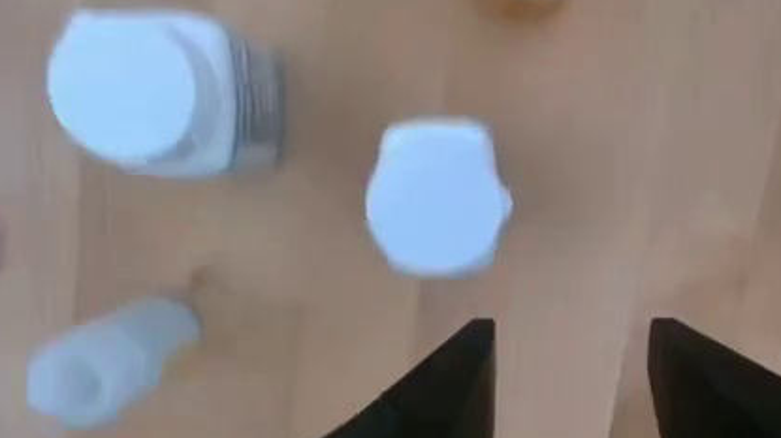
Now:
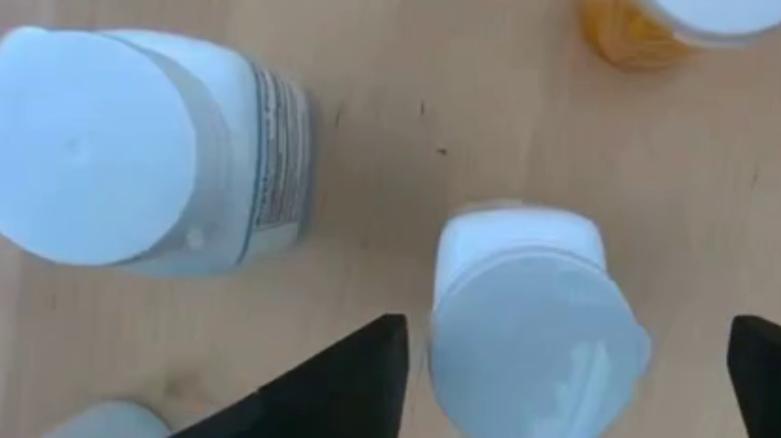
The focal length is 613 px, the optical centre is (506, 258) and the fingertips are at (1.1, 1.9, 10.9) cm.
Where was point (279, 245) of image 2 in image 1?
[262, 160]
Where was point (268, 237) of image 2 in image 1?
[251, 152]
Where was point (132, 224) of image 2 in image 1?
[157, 132]
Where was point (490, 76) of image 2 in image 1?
[411, 32]
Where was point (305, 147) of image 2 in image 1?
[276, 90]
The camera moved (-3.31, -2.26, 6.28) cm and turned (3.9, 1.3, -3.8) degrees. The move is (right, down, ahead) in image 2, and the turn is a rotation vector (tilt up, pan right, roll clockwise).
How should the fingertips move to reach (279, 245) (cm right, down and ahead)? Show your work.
In image 1: (262, 160)
Lens distortion: small
With the camera's turn undone = (262, 160) rotated by (-3.9, -1.3, 3.8) degrees = (254, 185)
Shift in y = 185 - 245 = -60 px
Pixels from centre = 185 - 258 = -73 px
Depth = (focal length * move down - pixels from centre * move ahead) / shift = (613 * (-2.26) - (-73) * 6.28) / (-60) = (-1385.38 - (-458.44)) / (-60) = -926.94 / (-60) = 15.4 cm
Right of the camera = (x - centre x) * depth / focal length = (279 - 506) * 15.4 / 613 = -5.7 cm
Down from the camera = (y - centre y) * depth / focal length = (245 - 258) * 15.4 / 613 = -0.3 cm
Offset = (right, down, depth) - fingertips = (-5.7, -0.3, 15.4) - (1.1, 1.9, 10.9) = (-6.8, -2.2, 4.5) cm
Between the fingers? no
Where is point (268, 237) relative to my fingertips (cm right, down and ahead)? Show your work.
In image 1: (251, 152)
Lens distortion: small
With the camera's turn undone = (251, 152) rotated by (-3.9, -1.3, 3.8) degrees = (244, 177)
Shift in y = 177 - 237 = -60 px
Pixels from centre = 177 - 258 = -81 px
Depth = (focal length * move down - pixels from centre * move ahead) / shift = (613 * (-2.26) - (-81) * 6.28) / (-60) = (-1385.38 - (-508.68)) / (-60) = -876.7 / (-60) = 14.6 cm
Right of the camera = (x - centre x) * depth / focal length = (268 - 506) * 14.6 / 613 = -5.7 cm
Down from the camera = (y - centre y) * depth / focal length = (237 - 258) * 14.6 / 613 = -0.5 cm
Offset = (right, down, depth) - fingertips = (-5.7, -0.5, 14.6) - (1.1, 1.9, 10.9) = (-6.8, -2.4, 3.7) cm
Between the fingers? no
